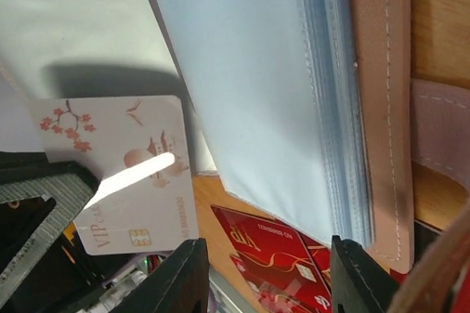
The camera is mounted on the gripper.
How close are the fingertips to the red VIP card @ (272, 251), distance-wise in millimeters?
That's about 96 millimeters.
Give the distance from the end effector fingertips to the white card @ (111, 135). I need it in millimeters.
approx 79 millimeters
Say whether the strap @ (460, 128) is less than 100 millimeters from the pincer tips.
Yep
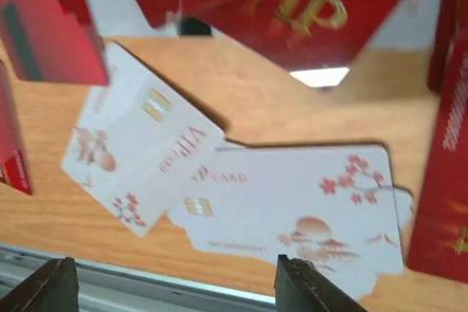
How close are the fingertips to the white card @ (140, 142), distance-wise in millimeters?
That's about 82 millimeters.
